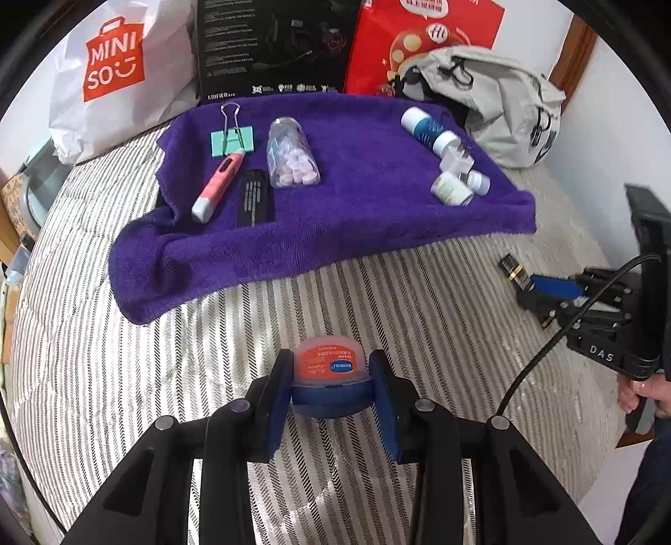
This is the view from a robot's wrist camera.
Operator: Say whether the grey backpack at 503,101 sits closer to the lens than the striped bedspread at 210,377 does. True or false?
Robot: False.
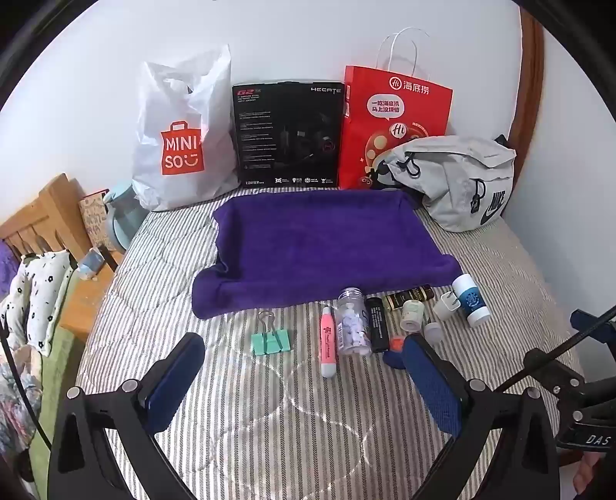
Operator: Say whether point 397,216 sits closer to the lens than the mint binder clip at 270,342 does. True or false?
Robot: False.
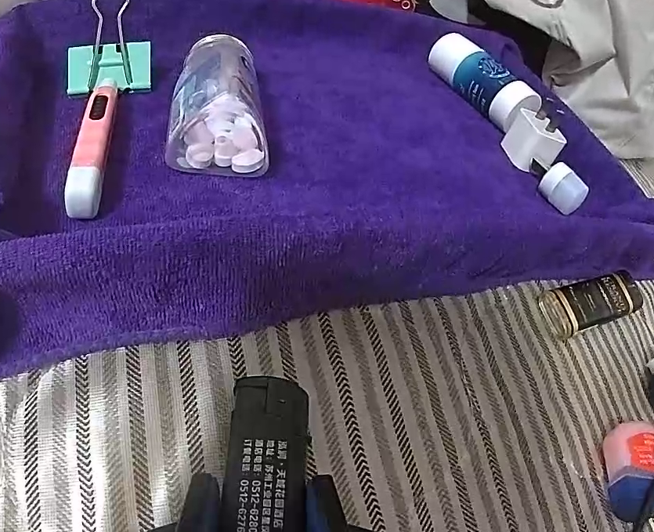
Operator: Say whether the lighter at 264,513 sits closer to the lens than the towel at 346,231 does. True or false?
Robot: True.
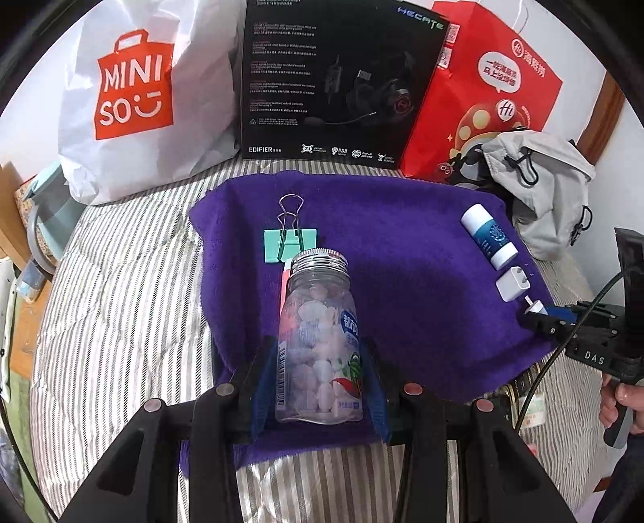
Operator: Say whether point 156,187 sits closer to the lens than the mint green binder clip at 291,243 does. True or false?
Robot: False.
